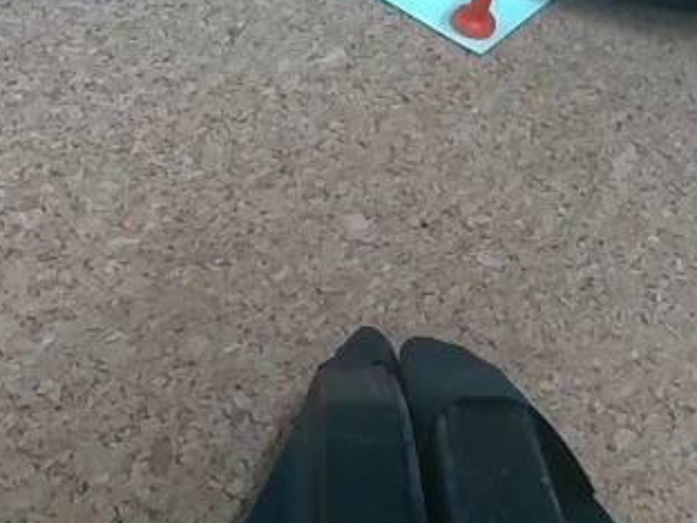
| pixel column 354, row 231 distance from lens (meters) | 0.122 |
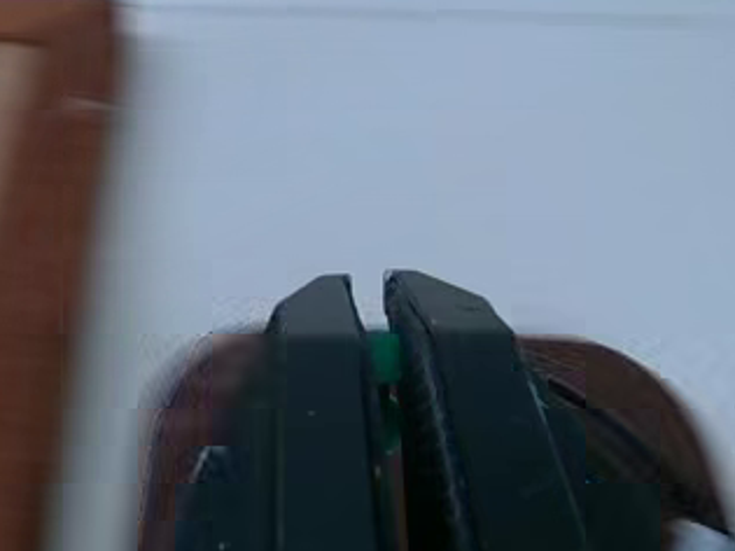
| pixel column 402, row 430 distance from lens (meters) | 0.082 |
